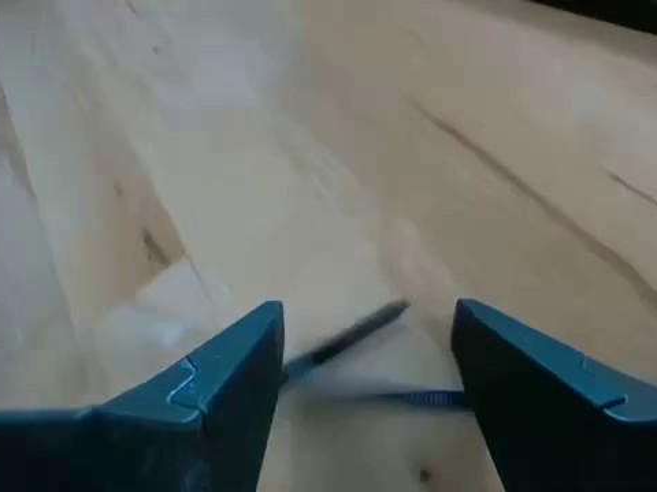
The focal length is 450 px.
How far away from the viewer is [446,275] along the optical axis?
0.113 meters

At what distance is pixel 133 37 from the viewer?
20.0cm

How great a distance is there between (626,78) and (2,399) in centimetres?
20.6

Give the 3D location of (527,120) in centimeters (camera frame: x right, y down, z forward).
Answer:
(5.7, -3.6, 12.6)

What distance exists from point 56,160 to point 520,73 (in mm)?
174

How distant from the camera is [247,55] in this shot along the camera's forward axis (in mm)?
173

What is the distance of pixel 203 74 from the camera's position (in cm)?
17.5

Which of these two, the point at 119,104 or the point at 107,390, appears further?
the point at 119,104

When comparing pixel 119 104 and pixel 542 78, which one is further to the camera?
pixel 119 104

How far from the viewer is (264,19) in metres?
0.180

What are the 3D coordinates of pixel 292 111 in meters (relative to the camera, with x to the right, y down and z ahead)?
(-0.012, -0.047, 0.153)

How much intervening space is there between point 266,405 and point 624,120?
117 mm

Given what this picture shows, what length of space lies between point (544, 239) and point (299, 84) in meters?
0.098

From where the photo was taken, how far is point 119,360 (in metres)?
0.129

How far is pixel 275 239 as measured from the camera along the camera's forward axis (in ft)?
0.434

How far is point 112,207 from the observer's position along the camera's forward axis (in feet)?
0.515

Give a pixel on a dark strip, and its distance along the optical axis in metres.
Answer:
[346, 339], 0.113 metres

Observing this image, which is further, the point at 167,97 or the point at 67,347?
the point at 167,97
